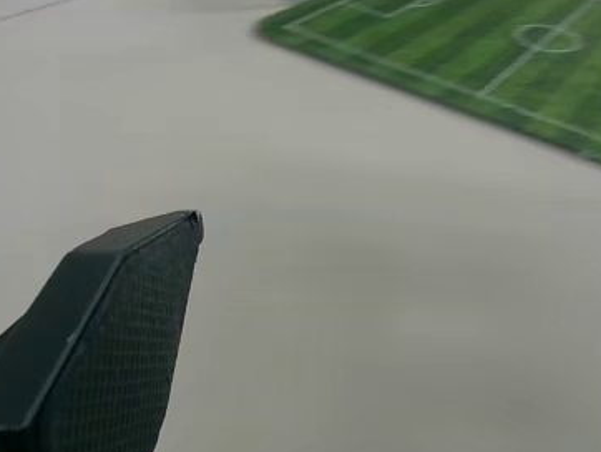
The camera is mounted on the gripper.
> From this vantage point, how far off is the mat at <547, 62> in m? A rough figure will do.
0.29 metres
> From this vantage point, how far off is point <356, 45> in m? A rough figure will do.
0.29 metres
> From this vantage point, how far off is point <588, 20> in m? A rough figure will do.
0.34 metres
